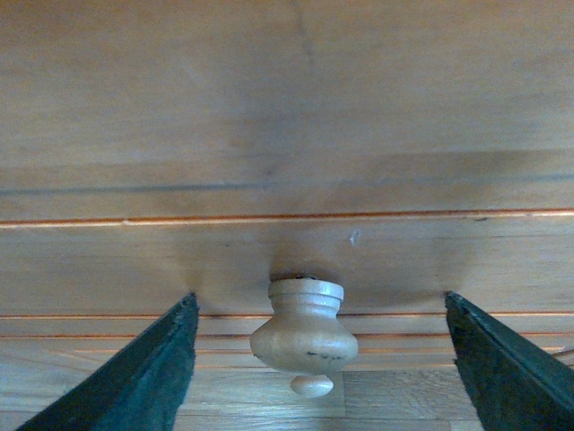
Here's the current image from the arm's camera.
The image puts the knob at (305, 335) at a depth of 77 mm.
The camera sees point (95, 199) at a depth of 59 mm.
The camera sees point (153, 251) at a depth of 76 mm.
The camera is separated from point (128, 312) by 119 mm.
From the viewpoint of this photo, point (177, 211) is 62 mm away.
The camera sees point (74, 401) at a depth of 63 mm.
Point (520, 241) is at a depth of 71 mm.
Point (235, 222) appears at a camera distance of 65 mm.
